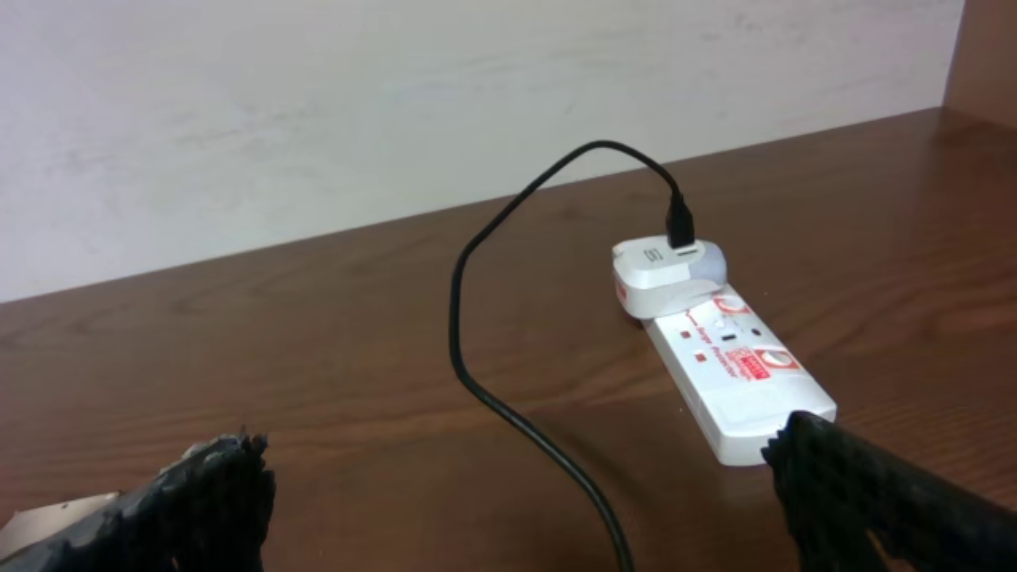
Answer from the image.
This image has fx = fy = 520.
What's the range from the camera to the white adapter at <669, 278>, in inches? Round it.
13 in

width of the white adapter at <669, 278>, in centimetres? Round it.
7 cm

